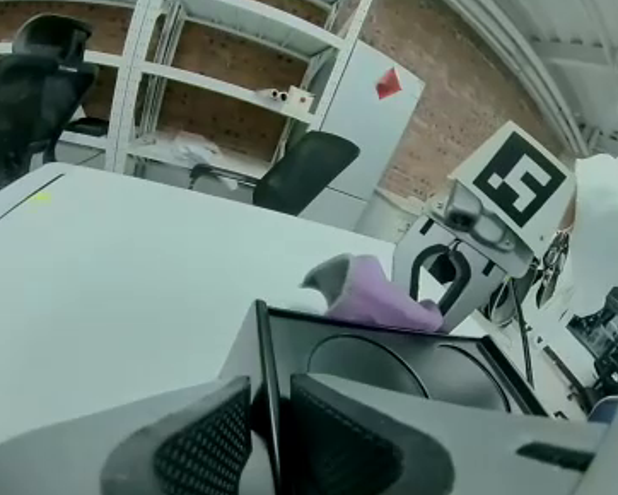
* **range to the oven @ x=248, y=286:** Not found.
* **can see the box:** True.
